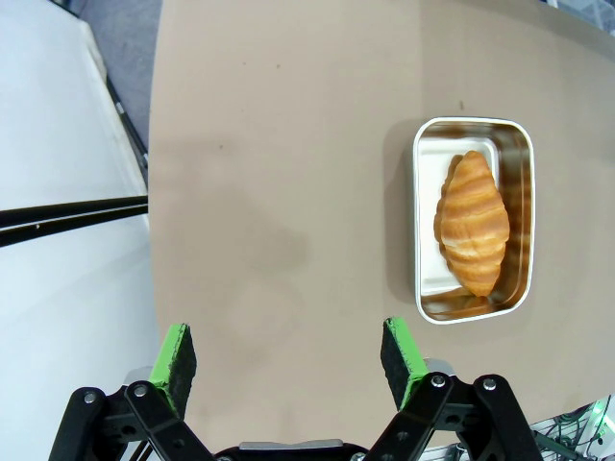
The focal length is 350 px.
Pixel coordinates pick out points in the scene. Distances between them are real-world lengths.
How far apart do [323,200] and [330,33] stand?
0.171 metres

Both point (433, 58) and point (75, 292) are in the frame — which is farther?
point (75, 292)

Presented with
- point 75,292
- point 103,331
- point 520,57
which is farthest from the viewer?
point 103,331

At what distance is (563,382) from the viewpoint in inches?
15.20

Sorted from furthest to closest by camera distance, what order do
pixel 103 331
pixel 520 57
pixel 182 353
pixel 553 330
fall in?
pixel 103 331
pixel 553 330
pixel 520 57
pixel 182 353

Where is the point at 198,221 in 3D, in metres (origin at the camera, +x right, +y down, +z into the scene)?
(-0.109, -0.014, 0.339)

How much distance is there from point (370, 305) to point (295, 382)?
12.3 cm

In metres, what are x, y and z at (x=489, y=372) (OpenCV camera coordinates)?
(0.230, 0.172, 0.376)

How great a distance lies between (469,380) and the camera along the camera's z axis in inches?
14.77

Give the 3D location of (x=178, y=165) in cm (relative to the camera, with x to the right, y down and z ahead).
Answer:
(-12.9, -7.0, 33.0)

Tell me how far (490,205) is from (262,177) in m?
0.221

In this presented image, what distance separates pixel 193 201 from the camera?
0.336 m

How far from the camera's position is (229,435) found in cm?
38.6

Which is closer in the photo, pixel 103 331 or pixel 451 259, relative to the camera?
pixel 451 259

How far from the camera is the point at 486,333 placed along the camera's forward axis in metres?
0.366

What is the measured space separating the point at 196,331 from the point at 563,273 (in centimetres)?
44.8

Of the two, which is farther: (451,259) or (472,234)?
(451,259)

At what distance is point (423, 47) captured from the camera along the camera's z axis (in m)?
0.312

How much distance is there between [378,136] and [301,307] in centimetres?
18.9

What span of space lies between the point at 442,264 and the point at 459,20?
0.270 m

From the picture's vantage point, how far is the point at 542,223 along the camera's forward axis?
344 millimetres

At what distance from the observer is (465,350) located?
14.54 inches

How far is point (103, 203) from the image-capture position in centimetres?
73.3
